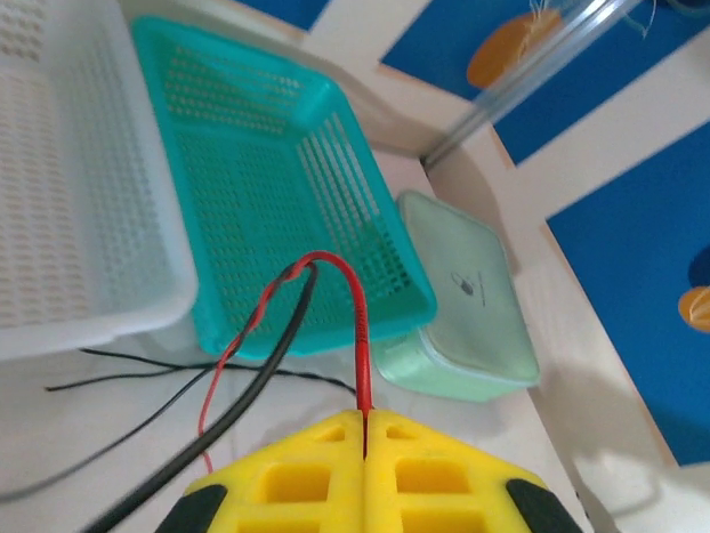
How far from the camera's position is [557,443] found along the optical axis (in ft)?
2.48

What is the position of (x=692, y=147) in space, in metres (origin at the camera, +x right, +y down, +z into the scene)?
(0.472, -0.166, 0.617)

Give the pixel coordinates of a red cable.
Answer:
(357, 326)

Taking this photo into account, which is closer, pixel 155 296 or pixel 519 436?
pixel 155 296

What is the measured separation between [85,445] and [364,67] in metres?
0.57

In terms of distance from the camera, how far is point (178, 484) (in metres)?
0.35

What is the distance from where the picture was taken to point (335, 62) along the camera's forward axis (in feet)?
2.03

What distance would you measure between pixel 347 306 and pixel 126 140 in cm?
29.7

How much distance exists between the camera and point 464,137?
2.844ft

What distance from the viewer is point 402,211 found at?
573mm

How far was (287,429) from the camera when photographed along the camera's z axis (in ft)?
1.40

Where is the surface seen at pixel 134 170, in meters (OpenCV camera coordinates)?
(-0.176, -0.077, 0.358)

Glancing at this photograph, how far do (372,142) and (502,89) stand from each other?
248 millimetres

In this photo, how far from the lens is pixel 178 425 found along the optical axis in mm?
368

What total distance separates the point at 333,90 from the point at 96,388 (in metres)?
0.43

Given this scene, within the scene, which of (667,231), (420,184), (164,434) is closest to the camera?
(164,434)

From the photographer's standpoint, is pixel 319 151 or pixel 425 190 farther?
pixel 425 190

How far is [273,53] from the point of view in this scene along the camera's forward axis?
568 millimetres
